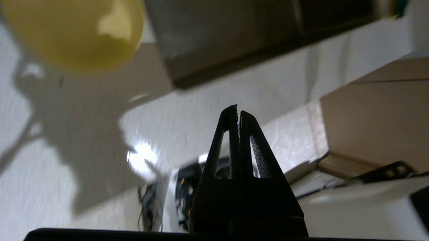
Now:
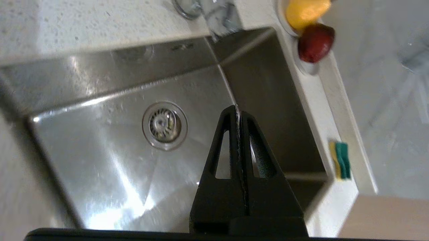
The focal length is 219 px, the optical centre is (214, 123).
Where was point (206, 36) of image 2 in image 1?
out of view
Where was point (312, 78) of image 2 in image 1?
out of view
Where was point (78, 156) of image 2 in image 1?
out of view
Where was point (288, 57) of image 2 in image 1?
out of view
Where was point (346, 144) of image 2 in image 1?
out of view
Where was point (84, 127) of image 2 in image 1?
out of view
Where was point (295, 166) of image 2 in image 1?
[321, 22]
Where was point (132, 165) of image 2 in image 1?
out of view
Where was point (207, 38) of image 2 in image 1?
out of view
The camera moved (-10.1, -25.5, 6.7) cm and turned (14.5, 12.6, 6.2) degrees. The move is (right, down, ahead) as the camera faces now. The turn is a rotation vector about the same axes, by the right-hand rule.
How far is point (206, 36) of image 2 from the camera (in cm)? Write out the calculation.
Same point in image 1: out of view, so can't triangulate
Estimated depth ≈ 37.5 cm
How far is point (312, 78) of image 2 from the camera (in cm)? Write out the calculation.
Same point in image 1: out of view, so can't triangulate
Estimated depth ≈ 56.9 cm
